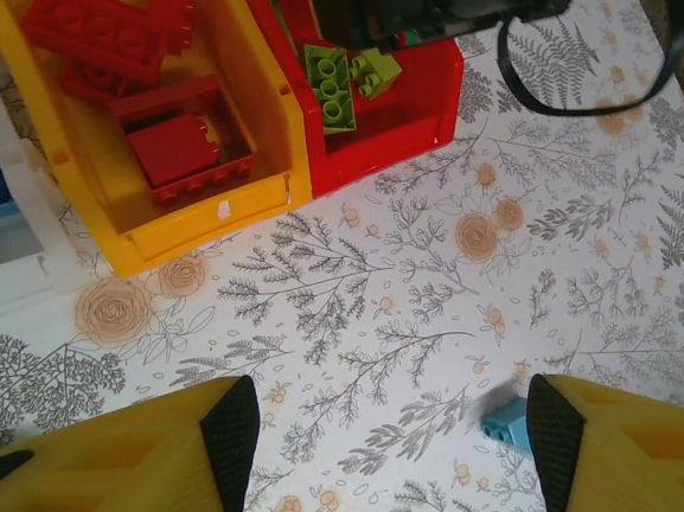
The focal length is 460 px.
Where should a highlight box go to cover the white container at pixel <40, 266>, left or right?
left
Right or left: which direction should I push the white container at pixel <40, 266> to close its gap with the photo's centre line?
right
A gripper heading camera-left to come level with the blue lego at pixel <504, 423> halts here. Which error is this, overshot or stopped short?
overshot
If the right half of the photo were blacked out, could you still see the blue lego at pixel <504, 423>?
no
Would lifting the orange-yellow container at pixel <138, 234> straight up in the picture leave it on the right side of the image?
no
